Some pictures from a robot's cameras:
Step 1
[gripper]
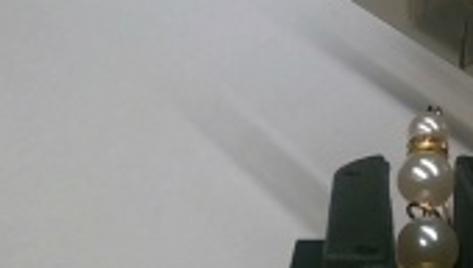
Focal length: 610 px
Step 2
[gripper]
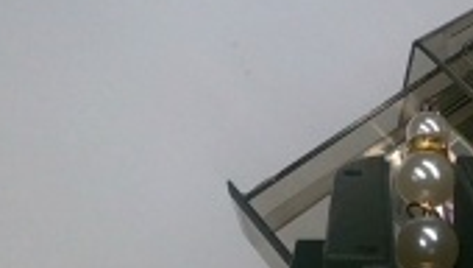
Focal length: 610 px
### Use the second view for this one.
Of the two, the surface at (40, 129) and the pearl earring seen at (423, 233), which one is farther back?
surface at (40, 129)

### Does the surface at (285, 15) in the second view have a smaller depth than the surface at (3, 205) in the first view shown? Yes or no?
no

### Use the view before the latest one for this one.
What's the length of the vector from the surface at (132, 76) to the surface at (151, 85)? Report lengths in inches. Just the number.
0.5

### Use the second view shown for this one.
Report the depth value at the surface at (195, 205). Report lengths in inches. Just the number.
10.5

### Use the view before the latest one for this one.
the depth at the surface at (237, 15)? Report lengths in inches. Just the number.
12.4

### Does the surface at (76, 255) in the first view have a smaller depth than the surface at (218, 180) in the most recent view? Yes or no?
yes

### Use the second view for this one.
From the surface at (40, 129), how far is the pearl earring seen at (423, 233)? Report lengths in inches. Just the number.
9.5

